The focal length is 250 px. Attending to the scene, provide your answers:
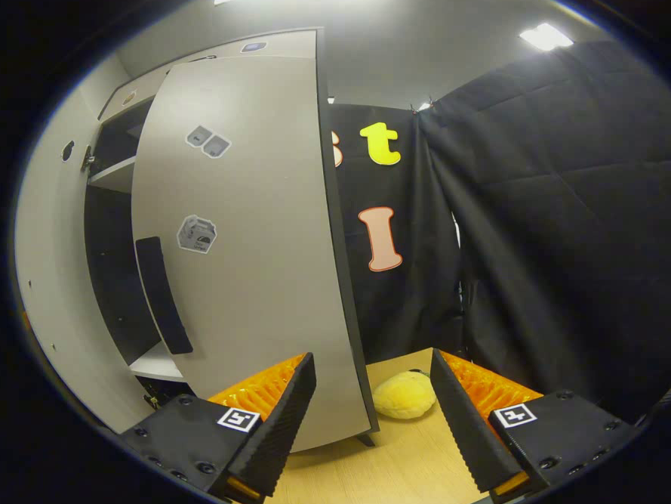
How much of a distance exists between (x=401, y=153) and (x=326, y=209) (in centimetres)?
100.8

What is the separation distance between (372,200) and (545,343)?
3.251ft

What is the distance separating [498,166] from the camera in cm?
69.9

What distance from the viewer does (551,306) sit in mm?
560

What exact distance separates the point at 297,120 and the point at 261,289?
247mm

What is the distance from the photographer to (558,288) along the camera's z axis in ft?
1.741

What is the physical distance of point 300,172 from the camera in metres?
0.281

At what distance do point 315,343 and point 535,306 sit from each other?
2.652 feet

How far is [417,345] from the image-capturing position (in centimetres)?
111.6

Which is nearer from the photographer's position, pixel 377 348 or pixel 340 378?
pixel 340 378

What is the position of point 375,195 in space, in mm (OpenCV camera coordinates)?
(177, -292, 1055)

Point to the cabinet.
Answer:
(48, 264)

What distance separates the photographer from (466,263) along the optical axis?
0.989 meters

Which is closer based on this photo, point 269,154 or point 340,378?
point 269,154

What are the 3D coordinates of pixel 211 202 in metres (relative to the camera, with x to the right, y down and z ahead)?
(-0.141, -0.062, 0.241)

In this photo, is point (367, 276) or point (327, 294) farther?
point (367, 276)

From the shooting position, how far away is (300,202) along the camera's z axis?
0.929 feet

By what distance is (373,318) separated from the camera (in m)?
1.046
